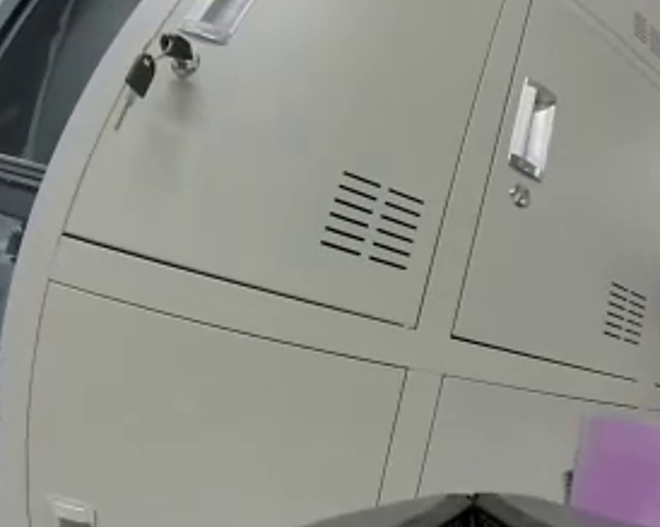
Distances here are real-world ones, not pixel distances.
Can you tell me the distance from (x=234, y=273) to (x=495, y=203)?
0.216 m

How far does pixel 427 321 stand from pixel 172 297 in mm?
182

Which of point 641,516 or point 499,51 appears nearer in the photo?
point 641,516

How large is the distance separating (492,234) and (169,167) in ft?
0.830

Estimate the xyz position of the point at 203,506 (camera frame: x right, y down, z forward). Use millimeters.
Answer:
(-101, 165, 236)

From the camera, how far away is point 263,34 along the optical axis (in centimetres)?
28.4

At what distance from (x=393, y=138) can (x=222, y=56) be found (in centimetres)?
14.7

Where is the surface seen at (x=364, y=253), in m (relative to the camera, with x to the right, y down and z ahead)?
(0.025, -0.007, 0.274)

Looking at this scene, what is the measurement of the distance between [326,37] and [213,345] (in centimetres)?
25.1

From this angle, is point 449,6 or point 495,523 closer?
point 495,523

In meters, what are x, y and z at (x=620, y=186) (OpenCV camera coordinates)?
(0.317, -0.100, 0.320)

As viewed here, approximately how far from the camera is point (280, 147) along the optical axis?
0.904 feet

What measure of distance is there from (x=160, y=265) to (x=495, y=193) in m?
0.265

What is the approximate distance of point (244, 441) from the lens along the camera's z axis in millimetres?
246

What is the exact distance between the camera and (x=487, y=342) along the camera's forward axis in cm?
27.7

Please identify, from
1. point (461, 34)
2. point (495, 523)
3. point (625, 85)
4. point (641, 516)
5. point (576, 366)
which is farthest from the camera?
point (625, 85)

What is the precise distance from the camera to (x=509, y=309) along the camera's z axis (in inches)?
11.14

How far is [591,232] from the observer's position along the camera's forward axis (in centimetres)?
30.6

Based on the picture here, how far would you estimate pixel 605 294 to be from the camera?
11.78 inches

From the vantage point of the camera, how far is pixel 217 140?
10.65 inches

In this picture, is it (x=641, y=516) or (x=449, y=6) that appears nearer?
(x=641, y=516)

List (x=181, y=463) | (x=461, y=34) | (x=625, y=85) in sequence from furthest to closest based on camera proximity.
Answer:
1. (x=625, y=85)
2. (x=461, y=34)
3. (x=181, y=463)

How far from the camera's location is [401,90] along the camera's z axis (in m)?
0.294
